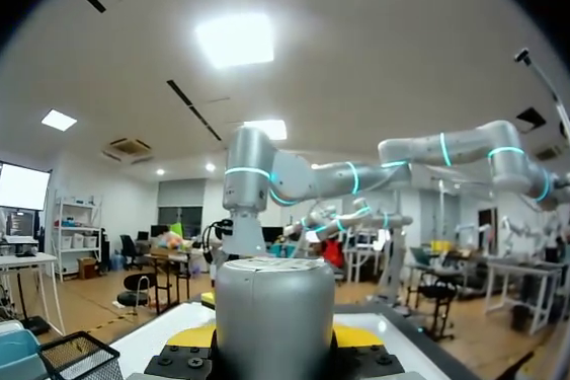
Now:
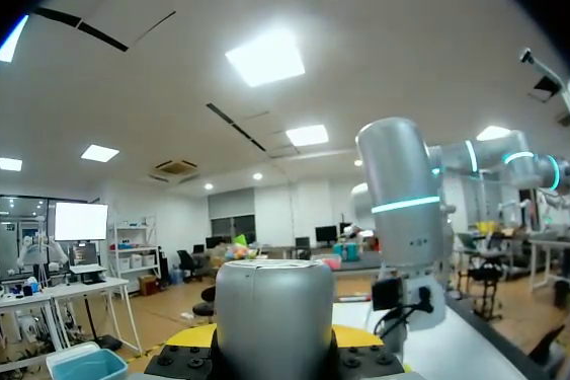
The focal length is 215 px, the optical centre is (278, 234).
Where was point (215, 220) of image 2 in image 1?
[162, 208]
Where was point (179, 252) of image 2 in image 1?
[122, 237]
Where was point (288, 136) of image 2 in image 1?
[246, 127]
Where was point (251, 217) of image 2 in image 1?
[199, 209]
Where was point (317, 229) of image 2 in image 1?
[264, 229]
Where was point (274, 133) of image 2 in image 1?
[232, 122]
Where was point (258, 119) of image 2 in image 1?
[218, 104]
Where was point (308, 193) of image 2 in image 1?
hidden
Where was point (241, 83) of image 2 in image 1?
[206, 63]
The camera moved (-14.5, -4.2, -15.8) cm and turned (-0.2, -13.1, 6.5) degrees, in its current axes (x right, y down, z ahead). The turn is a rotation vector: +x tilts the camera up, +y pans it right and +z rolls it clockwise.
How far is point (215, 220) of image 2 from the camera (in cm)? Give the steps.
Same point in image 1: (162, 208)
Lens distortion: too large to triangulate
Depth ≈ 578.9 cm
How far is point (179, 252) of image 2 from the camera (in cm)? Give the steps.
Same point in image 1: (122, 237)
Lens distortion: too large to triangulate
Depth ≈ 508.8 cm
